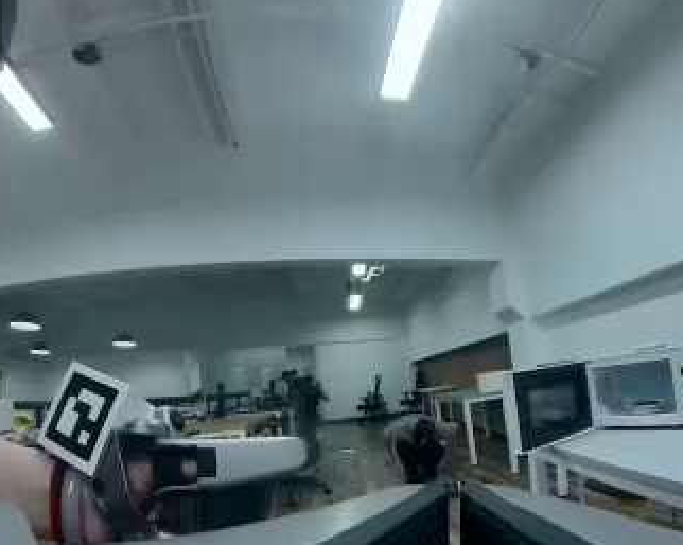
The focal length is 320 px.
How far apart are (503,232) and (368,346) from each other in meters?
2.753

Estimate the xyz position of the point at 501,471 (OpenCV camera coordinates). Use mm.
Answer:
(1378, 1847, 2339)

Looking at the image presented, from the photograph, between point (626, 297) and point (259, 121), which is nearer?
point (626, 297)

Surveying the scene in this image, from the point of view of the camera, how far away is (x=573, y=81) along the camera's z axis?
75.68 inches

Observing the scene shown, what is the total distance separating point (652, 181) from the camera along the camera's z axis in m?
1.333

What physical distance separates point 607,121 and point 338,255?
2.366 metres

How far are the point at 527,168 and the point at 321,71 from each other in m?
1.997

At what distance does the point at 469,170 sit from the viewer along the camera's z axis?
315.3 centimetres

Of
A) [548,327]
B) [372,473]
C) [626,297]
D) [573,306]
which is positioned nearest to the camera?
[626,297]

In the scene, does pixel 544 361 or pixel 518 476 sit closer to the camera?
pixel 518 476

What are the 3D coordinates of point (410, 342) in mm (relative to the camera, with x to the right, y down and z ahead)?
(1060, 1106, 4960)

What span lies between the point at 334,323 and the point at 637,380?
4.390 meters

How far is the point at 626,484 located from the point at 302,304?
15.668 ft

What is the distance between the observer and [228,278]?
16.649ft

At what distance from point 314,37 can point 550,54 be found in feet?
5.209

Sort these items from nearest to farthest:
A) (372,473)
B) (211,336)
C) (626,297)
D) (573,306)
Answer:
(626,297) → (573,306) → (372,473) → (211,336)

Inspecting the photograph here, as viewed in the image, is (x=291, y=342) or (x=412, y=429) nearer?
(x=412, y=429)

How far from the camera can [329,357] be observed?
4844 millimetres

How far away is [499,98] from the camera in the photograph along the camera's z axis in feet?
7.838

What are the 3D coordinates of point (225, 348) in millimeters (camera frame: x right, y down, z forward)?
(-1724, 1065, 4798)

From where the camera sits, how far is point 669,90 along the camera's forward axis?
1.159 m

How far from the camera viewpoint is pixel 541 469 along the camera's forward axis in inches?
33.64

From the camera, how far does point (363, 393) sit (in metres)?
4.684
